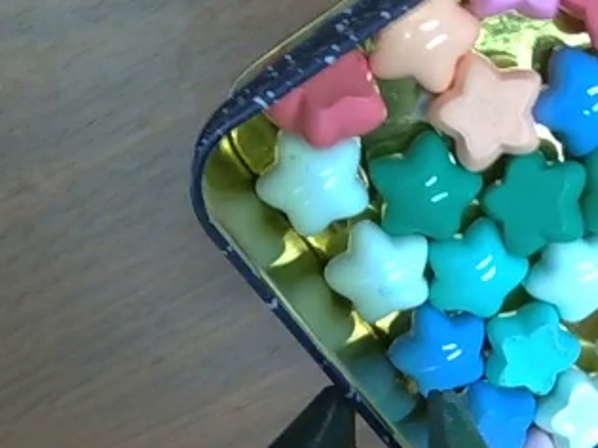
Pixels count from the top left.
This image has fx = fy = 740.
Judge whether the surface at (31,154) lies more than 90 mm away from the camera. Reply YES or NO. YES.
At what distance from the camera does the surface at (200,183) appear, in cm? It's about 14.4 cm away.
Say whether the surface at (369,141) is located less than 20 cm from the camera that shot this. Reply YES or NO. YES.
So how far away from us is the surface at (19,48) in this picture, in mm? Around 168 mm.
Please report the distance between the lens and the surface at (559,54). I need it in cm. Looks like 14.9 cm.
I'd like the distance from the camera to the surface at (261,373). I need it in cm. About 19.3 cm.
